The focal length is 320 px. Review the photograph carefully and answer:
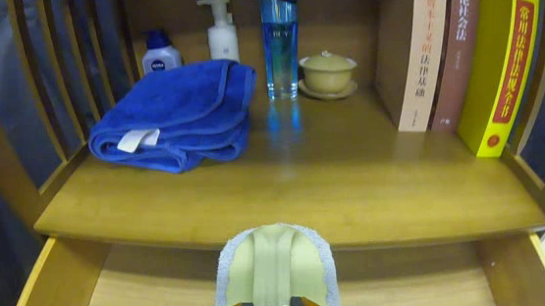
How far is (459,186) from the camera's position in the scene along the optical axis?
288 mm

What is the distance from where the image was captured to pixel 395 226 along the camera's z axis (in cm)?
25.0

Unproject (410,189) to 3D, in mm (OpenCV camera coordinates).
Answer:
(134, 39, 289)

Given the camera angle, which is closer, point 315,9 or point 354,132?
point 354,132

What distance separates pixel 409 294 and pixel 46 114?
47.8 centimetres

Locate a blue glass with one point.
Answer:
(280,46)

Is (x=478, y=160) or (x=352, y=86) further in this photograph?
(x=352, y=86)

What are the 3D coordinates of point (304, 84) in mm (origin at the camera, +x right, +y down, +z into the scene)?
(50, -121, 485)

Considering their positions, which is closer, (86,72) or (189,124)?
(189,124)

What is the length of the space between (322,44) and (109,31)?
33.9 centimetres

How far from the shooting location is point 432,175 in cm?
30.8

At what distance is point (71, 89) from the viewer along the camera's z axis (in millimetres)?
347

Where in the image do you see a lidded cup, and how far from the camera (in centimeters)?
(329,73), 43.3 centimeters

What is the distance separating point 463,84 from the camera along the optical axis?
0.342 metres

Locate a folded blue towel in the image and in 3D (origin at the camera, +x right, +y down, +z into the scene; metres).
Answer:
(175, 112), at (-0.105, -0.052, 0.335)

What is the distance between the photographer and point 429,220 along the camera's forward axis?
252mm

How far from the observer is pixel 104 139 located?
320mm

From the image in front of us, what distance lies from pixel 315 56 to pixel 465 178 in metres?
0.293

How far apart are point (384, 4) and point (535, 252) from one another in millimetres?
418

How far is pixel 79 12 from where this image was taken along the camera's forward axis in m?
0.339
